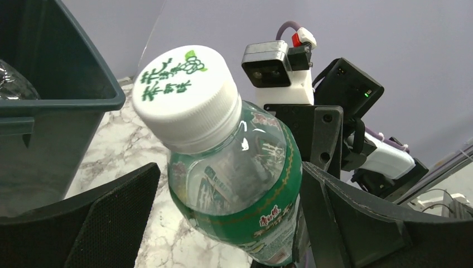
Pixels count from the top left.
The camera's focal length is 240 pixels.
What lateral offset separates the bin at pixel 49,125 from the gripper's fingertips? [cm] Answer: 19.0 to the left
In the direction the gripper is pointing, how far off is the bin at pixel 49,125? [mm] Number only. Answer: 91
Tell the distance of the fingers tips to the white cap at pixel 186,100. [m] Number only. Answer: 0.091
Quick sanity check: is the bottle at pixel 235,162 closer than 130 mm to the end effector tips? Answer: Yes
